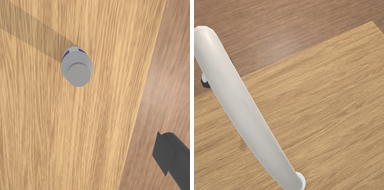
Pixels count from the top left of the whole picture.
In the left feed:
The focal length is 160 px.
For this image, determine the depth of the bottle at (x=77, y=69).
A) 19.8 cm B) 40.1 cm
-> A)
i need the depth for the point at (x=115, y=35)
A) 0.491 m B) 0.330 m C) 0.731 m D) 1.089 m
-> B)
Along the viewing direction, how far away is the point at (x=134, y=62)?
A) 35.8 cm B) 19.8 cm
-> A)
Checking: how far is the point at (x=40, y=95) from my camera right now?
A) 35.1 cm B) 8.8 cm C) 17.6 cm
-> A)
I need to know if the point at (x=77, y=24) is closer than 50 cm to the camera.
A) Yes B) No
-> A)
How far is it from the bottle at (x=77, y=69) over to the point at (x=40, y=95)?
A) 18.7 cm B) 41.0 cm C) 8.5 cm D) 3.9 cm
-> A)
